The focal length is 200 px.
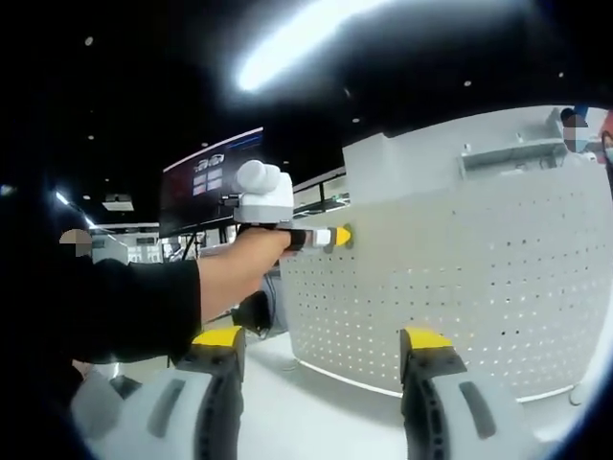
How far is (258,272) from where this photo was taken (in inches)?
8.43

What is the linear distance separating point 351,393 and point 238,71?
2.62m

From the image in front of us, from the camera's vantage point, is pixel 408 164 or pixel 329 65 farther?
pixel 408 164

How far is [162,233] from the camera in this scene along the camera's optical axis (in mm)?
748

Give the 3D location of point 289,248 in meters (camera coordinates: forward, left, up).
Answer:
(0.256, 0.036, -0.018)

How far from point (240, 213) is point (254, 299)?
2531 mm

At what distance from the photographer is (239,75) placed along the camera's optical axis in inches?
63.16

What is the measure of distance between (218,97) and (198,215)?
212.1cm

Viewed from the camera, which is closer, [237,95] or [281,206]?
[281,206]

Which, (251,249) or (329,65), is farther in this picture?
(329,65)

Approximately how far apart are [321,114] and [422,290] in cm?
275.1

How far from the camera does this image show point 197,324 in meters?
0.17

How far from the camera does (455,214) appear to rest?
229mm

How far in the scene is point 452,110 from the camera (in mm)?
1865

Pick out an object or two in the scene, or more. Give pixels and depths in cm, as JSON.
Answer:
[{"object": "dark monitor screen", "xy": [206, 175], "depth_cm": 70.2}]

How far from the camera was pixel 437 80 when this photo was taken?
1.49 meters

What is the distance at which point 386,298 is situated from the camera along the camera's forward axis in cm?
30.6

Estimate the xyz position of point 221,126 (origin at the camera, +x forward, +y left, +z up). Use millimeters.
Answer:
(2382, 1395, 1576)
